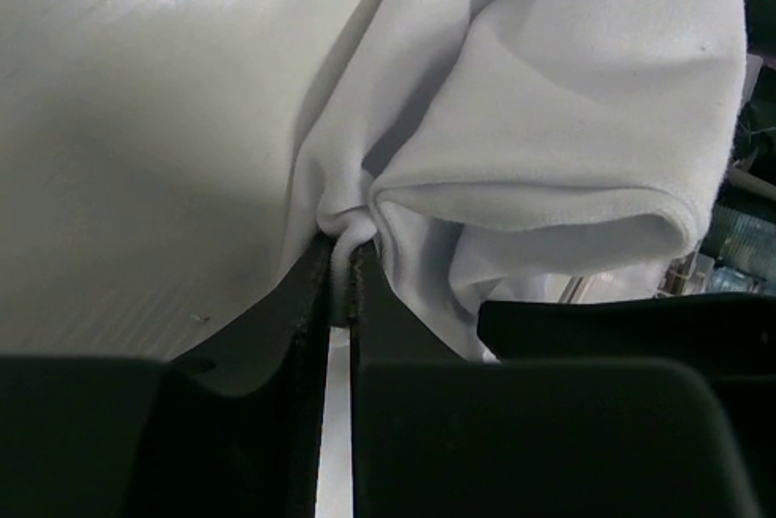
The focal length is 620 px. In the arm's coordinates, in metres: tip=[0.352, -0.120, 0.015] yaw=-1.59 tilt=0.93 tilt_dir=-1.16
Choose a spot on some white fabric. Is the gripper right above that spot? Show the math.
White fabric: pixel (526, 122)
Going straight down, the gripper lands at: (312, 230)
Error right in the picture: about 0.029 m
Error up in the picture: about 0.031 m
Picture right, in the arm's axes = (cos(yaw), sin(yaw)) = (cos(-1.59), sin(-1.59)) = (-0.019, -1.000)
Picture up, in the arm's axes = (-sin(yaw), cos(yaw)) = (1.000, -0.019)
Move = error right * picture right + error up * picture up = 0.029 * (-0.019, -1.000) + 0.031 * (1.000, -0.019) = (0.030, -0.030) m
New position = tip + move = (0.352, -0.120) + (0.030, -0.030) = (0.382, -0.150) m
Length of the move = sqrt(0.030^2 + (-0.030)^2) = 0.042 m
Lined up (within 0.02 m)? 0.042 >= 0.02, so no
